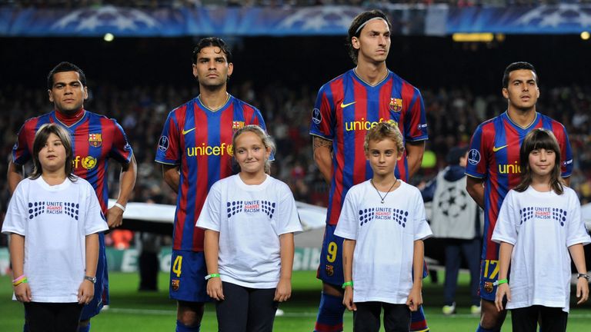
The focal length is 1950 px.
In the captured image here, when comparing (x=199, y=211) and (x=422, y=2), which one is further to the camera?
(x=422, y=2)

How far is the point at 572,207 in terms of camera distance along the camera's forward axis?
11273 millimetres

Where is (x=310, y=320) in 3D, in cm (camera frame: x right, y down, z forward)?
(16, 164, 2080)

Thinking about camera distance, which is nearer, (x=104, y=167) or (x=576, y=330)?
(x=104, y=167)

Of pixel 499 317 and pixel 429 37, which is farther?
pixel 429 37

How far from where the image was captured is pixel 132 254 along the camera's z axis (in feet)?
127

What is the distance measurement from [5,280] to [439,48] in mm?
27101

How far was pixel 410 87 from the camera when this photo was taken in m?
12.3

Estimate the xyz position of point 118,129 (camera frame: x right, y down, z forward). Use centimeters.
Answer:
(-117, -24, 1292)

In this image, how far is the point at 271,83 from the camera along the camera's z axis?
59.7 m

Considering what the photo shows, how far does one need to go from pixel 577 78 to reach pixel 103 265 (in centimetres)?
4657

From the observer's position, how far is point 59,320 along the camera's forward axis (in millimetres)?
10937

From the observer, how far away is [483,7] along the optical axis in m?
48.6

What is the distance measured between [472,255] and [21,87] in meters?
38.0

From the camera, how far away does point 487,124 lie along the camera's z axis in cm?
1231

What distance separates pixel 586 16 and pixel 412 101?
3566 centimetres

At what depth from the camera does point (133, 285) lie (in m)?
31.7

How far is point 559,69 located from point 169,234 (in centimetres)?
3426

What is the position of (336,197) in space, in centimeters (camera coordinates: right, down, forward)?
(26, 19, 1213)

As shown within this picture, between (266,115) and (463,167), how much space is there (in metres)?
33.4

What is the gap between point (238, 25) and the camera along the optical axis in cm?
4966

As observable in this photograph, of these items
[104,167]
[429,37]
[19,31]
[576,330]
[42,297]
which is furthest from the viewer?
[429,37]

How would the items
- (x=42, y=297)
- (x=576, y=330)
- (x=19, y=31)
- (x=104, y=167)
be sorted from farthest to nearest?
(x=19, y=31) > (x=576, y=330) > (x=104, y=167) > (x=42, y=297)
